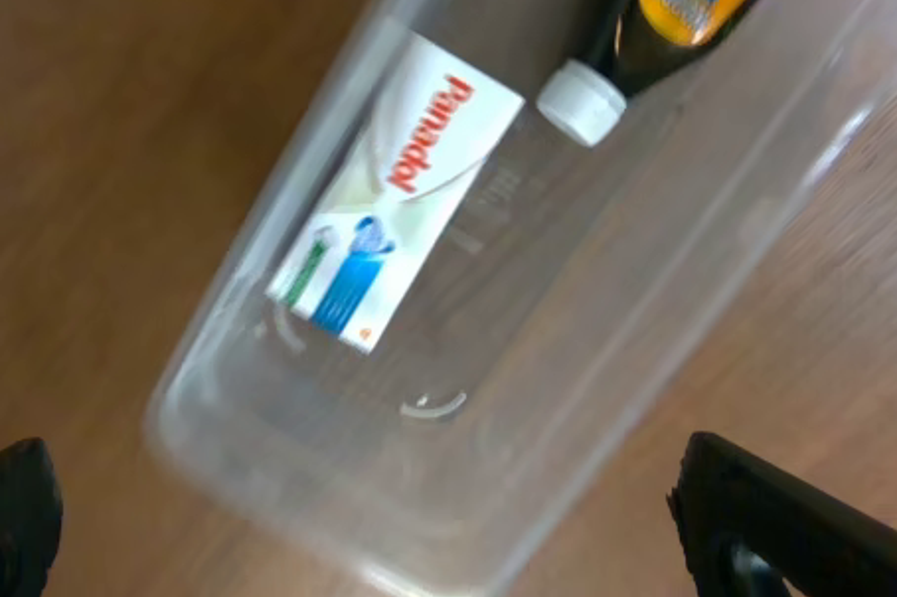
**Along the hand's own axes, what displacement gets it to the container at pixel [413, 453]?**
right by 2.0 cm, down by 15.7 cm, forward by 16.6 cm

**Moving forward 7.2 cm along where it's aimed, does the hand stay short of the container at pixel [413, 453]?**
yes

